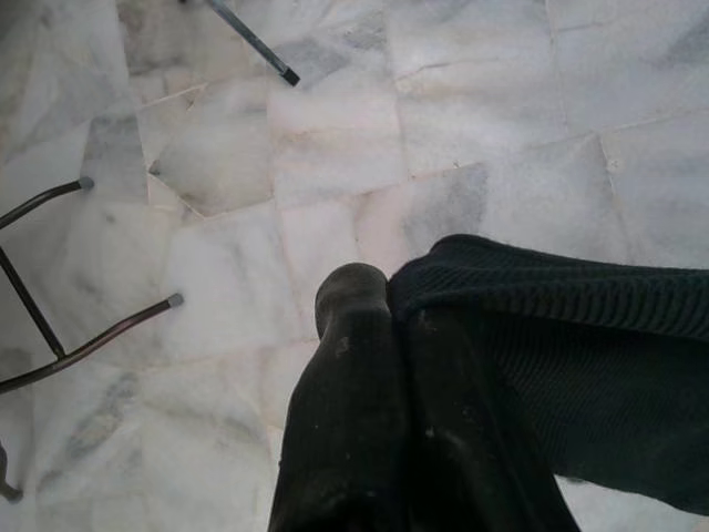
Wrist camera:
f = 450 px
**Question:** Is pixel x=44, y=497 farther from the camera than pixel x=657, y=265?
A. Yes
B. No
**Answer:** A.

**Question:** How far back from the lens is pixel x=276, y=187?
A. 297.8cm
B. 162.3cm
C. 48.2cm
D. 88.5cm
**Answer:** D.

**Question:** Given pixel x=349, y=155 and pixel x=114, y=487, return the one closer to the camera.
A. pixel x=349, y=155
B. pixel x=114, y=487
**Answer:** A.

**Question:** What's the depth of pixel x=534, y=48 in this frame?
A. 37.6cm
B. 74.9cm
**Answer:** B.

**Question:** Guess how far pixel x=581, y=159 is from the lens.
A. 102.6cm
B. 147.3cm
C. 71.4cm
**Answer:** C.

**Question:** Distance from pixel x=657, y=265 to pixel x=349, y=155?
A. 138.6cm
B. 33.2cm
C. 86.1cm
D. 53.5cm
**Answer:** D.

